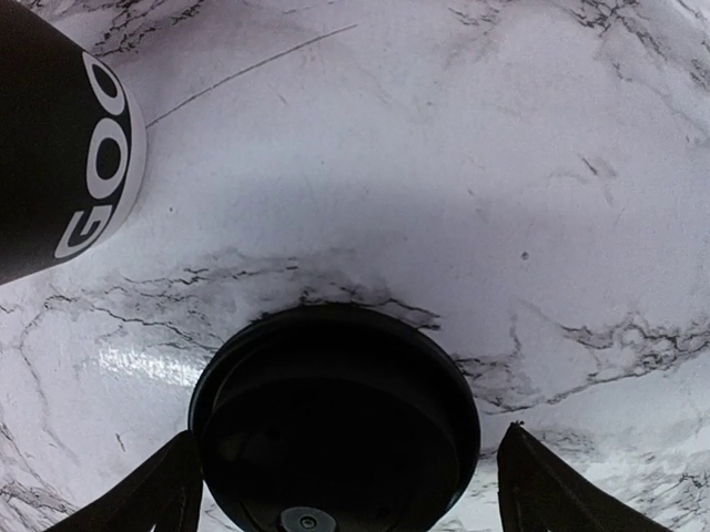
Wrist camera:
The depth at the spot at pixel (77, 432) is 0.117 m.
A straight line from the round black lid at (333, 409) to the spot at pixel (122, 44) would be 0.127 m long.
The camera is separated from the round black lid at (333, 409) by 0.083 m.
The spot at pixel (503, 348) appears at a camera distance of 0.103 m.
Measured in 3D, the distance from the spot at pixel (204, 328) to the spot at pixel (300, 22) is 0.093 m.
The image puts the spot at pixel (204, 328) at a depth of 0.107 m.
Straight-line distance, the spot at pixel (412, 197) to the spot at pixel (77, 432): 0.153 m.
